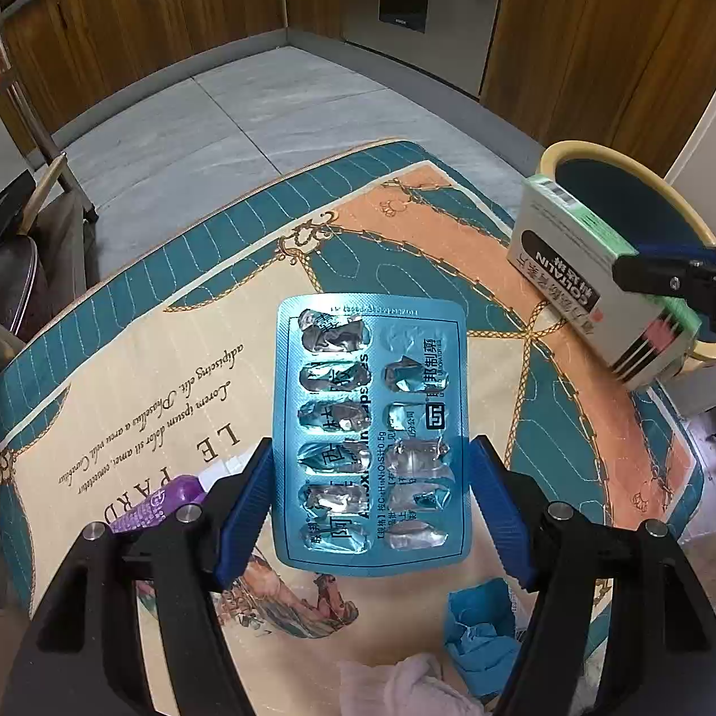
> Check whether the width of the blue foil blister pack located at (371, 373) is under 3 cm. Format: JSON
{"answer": false}
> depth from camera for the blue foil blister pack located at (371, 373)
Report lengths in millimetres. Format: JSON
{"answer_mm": 113}
